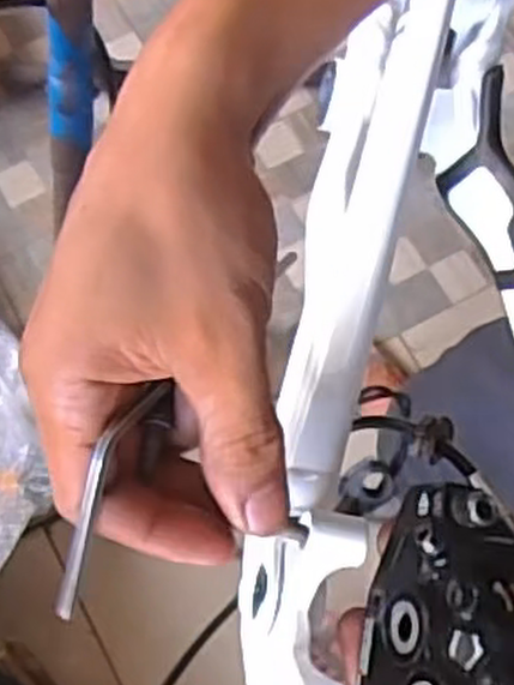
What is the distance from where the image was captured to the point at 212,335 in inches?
9.75

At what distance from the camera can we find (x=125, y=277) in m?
0.24

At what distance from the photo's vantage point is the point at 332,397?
1.115 feet

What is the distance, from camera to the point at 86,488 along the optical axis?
0.867 feet

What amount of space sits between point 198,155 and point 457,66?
1.278ft

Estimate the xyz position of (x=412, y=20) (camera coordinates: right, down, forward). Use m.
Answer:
(0.064, -0.137, 0.399)

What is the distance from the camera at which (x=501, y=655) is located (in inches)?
9.90

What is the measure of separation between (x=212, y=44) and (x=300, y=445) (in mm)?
145

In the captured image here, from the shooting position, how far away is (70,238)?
0.25 metres

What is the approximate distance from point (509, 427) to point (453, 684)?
471 millimetres

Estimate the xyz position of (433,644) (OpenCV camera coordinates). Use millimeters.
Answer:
(45, 80, 254)

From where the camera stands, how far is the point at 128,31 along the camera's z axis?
1530mm

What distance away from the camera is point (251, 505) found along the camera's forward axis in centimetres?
27.0

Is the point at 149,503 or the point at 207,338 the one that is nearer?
the point at 207,338

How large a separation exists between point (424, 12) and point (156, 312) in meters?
0.22

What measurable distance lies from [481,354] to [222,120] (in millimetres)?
542

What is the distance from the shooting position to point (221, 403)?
0.841ft

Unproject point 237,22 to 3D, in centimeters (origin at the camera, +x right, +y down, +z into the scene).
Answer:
(-0.6, -9.1, 25.9)

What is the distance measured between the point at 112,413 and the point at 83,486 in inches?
0.95
